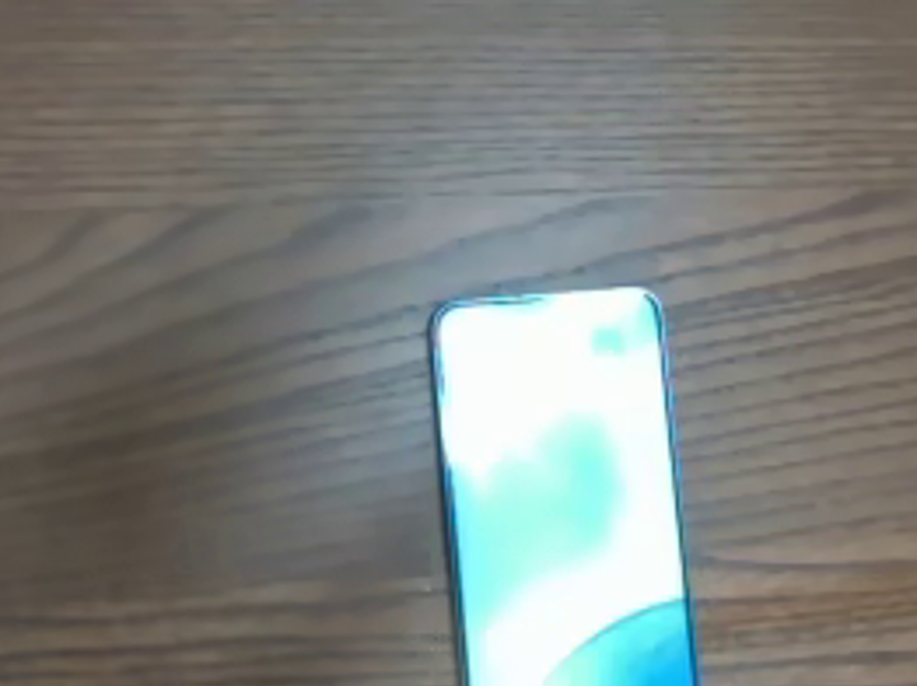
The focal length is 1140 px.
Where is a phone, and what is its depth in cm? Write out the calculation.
Position in the image: (558, 446)
Endpoints: (448, 556), (682, 534)
Size in pixels = √((682 − 448)² + (556 − 534)²) = 235 px
Real size ≈ 7.6 cm
Distance from the camera = focal length × real size / size in pixels = 1140 × 7.6 / 235 = 36.9 cm
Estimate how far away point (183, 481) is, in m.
0.353
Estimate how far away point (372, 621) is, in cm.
35.8
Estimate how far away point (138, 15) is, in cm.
36.5
